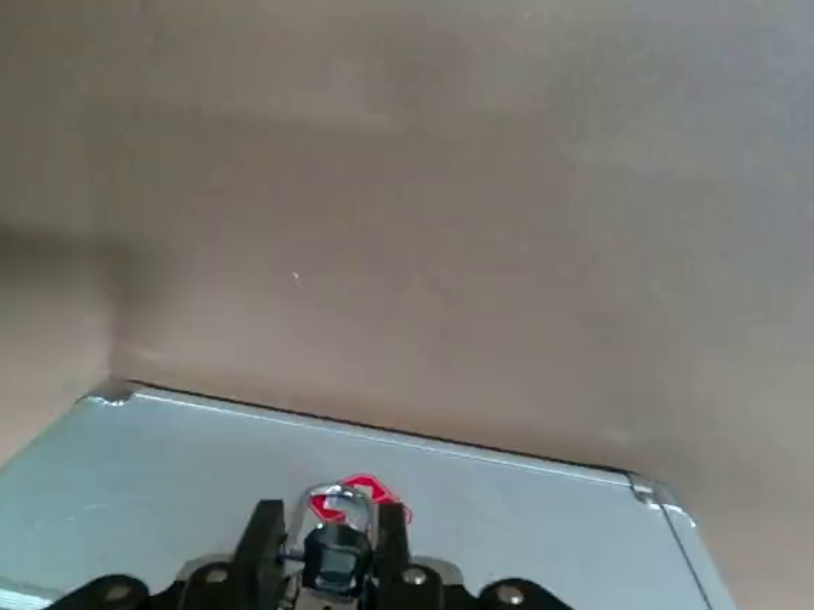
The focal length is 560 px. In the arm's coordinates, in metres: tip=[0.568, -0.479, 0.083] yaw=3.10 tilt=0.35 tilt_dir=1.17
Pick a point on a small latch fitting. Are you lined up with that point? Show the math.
Small latch fitting: at (336, 544)
Spot straight below the gripper: (332, 531)
Gap right in the picture: about 0.004 m
Gap up in the picture: about 0.014 m (measured in the arm's xy plane; from this camera angle, the point appears below the landing spot)
Picture right, in the arm's axes = (cos(yaw), sin(yaw)) = (cos(3.10), sin(3.10)) = (-0.999, 0.042)
Picture up, in the arm's axes = (-sin(yaw), cos(yaw)) = (-0.042, -0.999)
Move = gap right * picture right + gap up * picture up = 0.004 * (-0.999, 0.042) + 0.014 * (-0.042, -0.999) = (-0.005, -0.014) m
New position = tip + move = (0.568, -0.479) + (-0.005, -0.014) = (0.563, -0.493) m
Distance to move = sqrt((-0.005)^2 + (-0.014)^2) = 0.015 m
Lined up (within 0.02 m)? 0.015 < 0.02, so yes
